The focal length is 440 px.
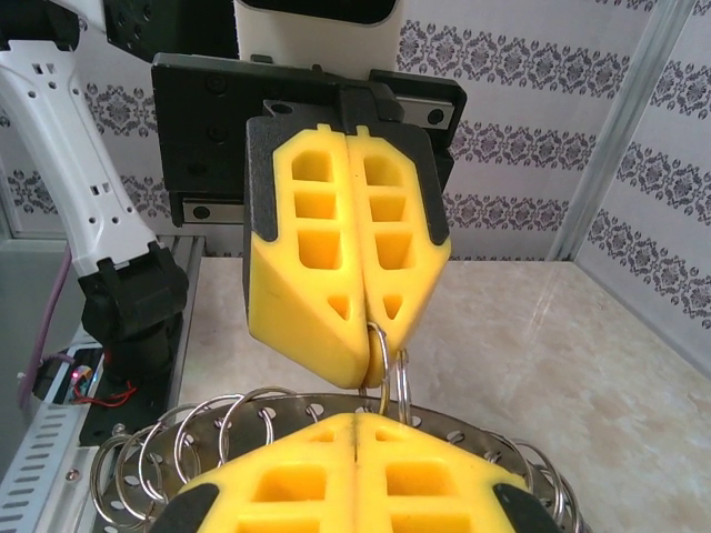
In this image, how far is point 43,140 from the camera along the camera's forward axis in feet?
1.17

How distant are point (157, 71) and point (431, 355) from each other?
513 mm

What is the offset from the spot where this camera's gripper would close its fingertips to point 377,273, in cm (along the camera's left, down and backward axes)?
(-0.4, -3.5, -1.0)

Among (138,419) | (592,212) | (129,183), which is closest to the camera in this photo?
(138,419)

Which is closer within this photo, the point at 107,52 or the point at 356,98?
the point at 356,98

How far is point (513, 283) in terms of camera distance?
77.0 cm

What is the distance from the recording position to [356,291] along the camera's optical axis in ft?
0.33

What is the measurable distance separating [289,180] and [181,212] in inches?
2.78

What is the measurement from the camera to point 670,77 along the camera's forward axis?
0.72 m

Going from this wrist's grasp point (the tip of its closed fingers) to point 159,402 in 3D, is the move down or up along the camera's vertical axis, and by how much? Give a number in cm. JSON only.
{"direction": "down", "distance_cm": 9.9}

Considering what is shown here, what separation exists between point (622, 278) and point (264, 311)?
34.35 inches

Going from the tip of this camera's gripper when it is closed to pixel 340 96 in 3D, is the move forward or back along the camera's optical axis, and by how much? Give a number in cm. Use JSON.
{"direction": "forward", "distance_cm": 3.3}

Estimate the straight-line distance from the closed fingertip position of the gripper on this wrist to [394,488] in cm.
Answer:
2.3

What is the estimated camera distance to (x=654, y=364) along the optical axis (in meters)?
0.62

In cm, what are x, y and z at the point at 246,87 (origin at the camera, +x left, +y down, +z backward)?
(3.1, -5.3, -12.4)

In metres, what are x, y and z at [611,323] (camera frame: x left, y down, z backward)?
(-0.414, 0.085, -0.701)

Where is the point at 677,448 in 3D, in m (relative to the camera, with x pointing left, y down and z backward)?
(-0.370, 0.204, -0.497)

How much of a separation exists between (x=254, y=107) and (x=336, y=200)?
45 millimetres

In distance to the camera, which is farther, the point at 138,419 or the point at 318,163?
the point at 138,419

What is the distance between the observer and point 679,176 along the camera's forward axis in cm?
70.5

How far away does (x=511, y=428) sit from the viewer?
0.49m

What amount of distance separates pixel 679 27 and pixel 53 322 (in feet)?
3.34

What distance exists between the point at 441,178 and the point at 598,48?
0.75m

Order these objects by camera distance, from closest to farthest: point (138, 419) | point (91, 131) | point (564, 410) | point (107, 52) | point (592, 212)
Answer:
point (91, 131), point (138, 419), point (564, 410), point (107, 52), point (592, 212)

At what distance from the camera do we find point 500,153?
0.79 metres

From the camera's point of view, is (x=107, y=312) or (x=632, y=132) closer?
(x=107, y=312)

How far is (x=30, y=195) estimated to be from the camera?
0.66 metres
